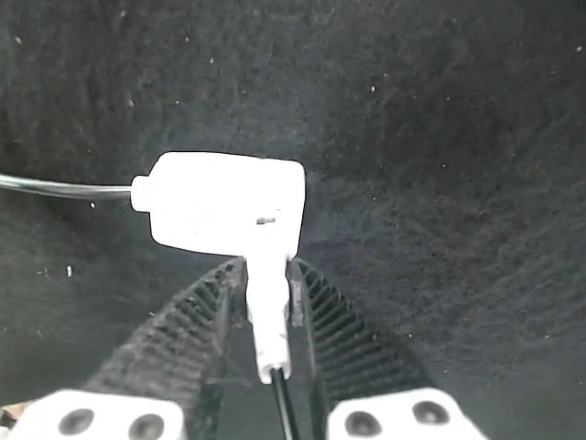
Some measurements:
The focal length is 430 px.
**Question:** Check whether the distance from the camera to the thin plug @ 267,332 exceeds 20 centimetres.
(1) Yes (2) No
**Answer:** (2) No

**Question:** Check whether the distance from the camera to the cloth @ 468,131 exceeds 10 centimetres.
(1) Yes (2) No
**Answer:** (1) Yes

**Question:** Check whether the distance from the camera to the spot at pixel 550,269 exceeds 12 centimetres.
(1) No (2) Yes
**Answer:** (2) Yes

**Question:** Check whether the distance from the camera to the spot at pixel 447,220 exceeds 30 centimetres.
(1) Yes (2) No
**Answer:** (2) No

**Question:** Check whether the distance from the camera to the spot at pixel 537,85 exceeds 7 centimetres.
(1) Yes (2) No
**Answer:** (1) Yes

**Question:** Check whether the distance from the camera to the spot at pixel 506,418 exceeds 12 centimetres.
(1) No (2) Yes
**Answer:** (2) Yes

